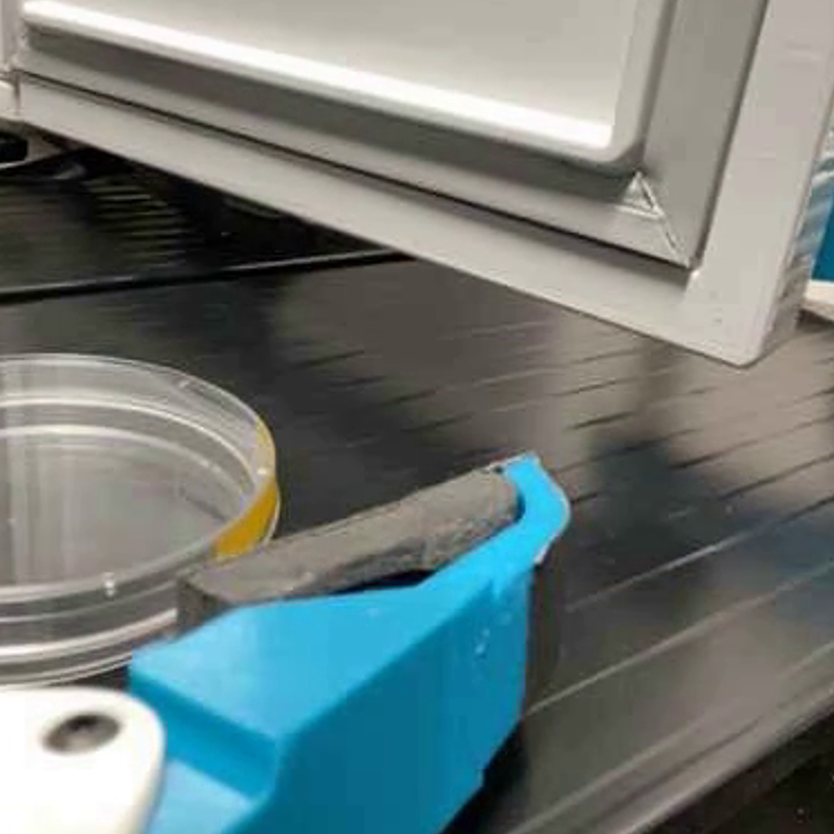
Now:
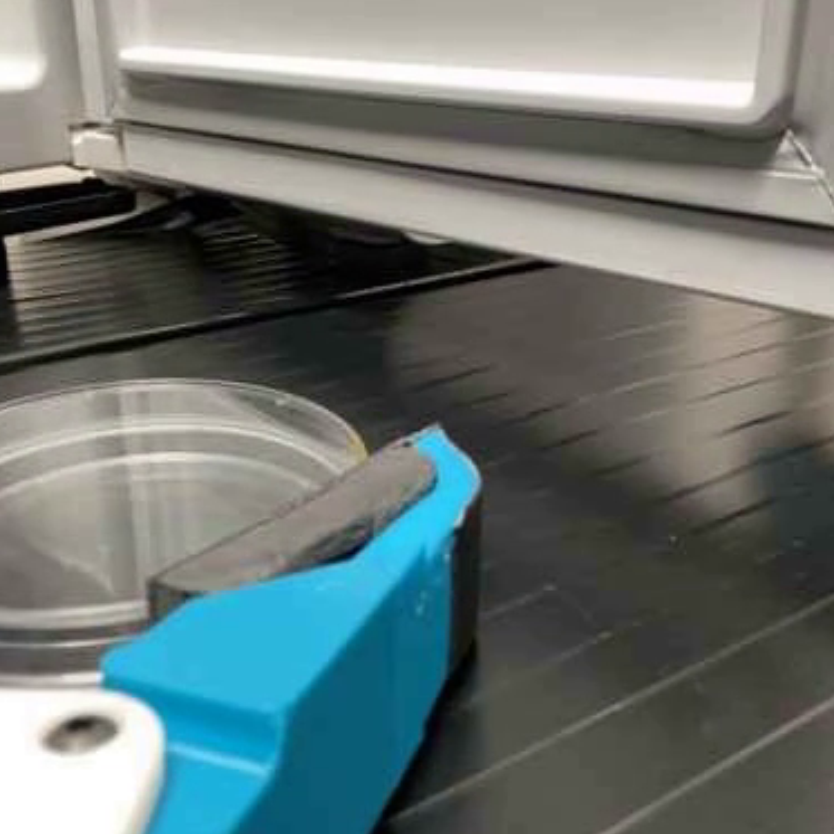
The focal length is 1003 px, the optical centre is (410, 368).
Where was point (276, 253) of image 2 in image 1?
[167, 217]
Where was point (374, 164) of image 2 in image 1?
[270, 149]
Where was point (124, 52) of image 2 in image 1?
[28, 4]
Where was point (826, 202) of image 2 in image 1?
[663, 239]
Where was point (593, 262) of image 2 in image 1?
[464, 267]
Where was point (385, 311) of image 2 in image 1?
[271, 287]
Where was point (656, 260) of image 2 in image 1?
[518, 271]
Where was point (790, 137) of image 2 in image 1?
[639, 178]
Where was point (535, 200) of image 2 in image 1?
[417, 203]
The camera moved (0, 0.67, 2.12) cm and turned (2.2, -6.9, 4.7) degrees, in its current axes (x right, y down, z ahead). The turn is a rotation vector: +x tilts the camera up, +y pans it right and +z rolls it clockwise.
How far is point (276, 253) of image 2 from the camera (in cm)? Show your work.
In image 1: (167, 217)
Lens distortion: small
With the camera's turn undone = (167, 217) rotated by (-2.2, 6.9, -4.7) degrees = (283, 274)
Disparity in y = 274 − 253 = 21 px
Pixels from centre = 274 − 368 = -94 px
Depth = (focal length × move down − pixels from centre × move ahead) / disparity = (1003 × 0.67 − (-94) × 2.12) / 21 = (672.01 − (-199.28)) / 21 = 871.29 / 21 = 41.5 cm
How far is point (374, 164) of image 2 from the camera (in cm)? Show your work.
In image 1: (270, 149)
Lens distortion: small
With the camera's turn undone = (270, 149) rotated by (-2.2, 6.9, -4.7) degrees = (377, 198)
Disparity in y = 198 − 164 = 34 px
Pixels from centre = 198 − 368 = -170 px
Depth = (focal length × move down − pixels from centre × move ahead) / disparity = (1003 × 0.67 − (-170) × 2.12) / 34 = (672.01 − (-360.4)) / 34 = 1032.41 / 34 = 30.4 cm
